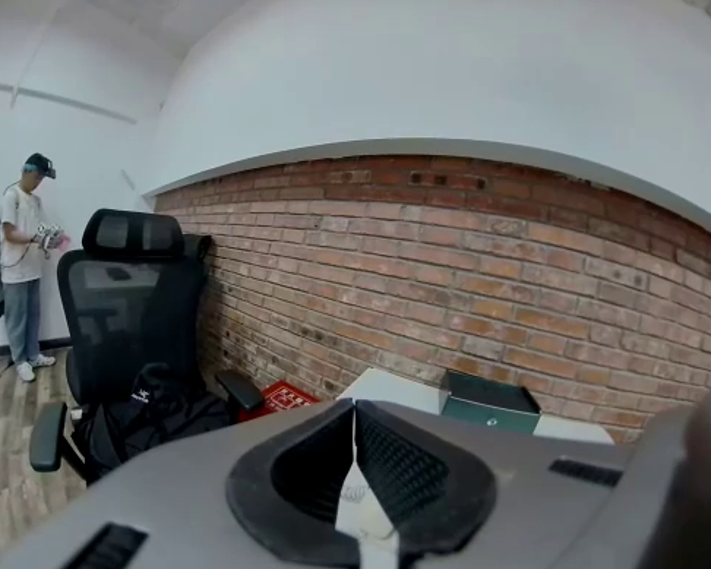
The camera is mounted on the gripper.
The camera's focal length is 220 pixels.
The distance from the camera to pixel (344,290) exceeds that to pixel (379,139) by 21.1 cm.
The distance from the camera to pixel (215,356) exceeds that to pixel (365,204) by 42.1 cm.
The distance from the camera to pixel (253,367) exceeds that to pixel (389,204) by 30.3 cm.
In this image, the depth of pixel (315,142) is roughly 63.7 cm.
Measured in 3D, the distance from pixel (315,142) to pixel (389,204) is 31.4 cm.
